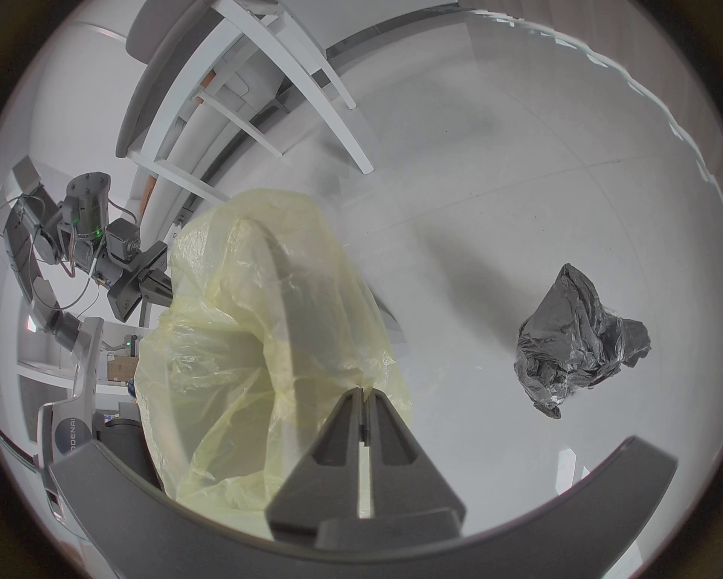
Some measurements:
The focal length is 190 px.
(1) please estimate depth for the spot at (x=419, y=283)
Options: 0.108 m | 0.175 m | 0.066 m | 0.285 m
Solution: 0.285 m
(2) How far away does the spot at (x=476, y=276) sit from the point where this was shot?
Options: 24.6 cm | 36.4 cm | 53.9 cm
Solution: 24.6 cm
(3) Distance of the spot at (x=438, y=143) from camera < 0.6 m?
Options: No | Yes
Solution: Yes
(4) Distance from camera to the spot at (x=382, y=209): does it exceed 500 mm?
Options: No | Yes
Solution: No
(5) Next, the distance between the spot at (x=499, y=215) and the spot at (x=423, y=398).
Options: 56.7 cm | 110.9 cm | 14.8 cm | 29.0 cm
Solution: 29.0 cm
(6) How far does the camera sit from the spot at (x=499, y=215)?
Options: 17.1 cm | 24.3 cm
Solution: 24.3 cm
